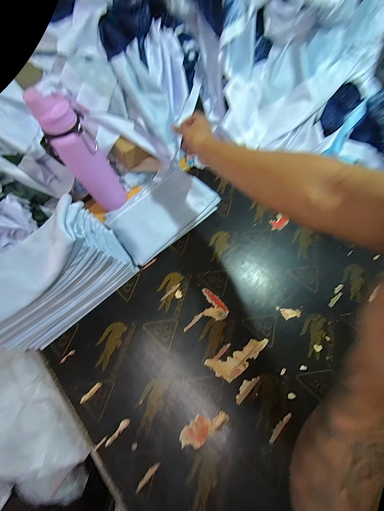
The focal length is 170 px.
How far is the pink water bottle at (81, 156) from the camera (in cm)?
44.3
